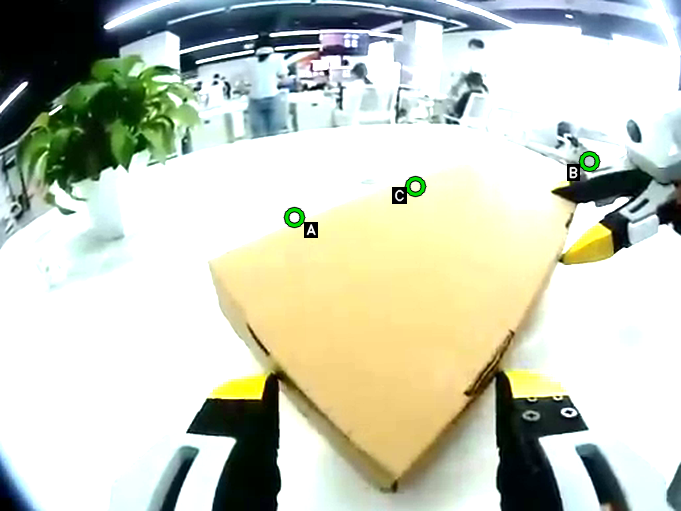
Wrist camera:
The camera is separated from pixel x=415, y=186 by 225 millimeters.
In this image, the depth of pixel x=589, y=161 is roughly 2648 millimeters.
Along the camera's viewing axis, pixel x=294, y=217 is 398 millimeters out.
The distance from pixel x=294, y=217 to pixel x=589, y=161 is 4406 millimeters.
